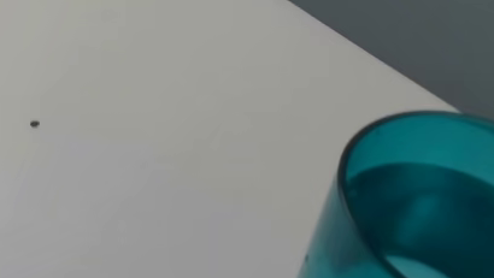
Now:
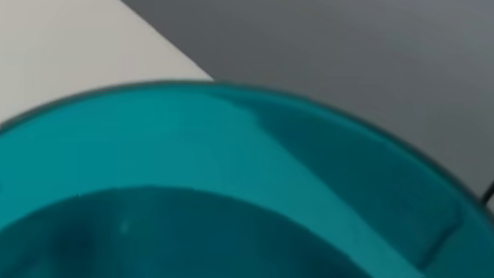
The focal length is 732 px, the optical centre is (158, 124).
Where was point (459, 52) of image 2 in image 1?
out of view
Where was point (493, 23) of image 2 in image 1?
out of view
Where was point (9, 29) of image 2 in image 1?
out of view
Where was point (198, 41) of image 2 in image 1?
out of view
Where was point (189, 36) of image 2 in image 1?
out of view
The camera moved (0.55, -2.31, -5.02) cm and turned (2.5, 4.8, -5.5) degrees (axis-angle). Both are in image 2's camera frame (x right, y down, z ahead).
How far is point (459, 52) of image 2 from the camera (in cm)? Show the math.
In image 1: out of view, so can't triangulate
Depth by eye ≈ 47.2 cm
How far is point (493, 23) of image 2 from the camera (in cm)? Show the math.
In image 1: out of view, so can't triangulate
Depth by eye ≈ 45.0 cm
